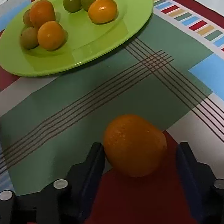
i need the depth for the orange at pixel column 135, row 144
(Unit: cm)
Maybe 10.6 cm.
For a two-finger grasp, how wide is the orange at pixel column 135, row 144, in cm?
That'd be about 4.0 cm.
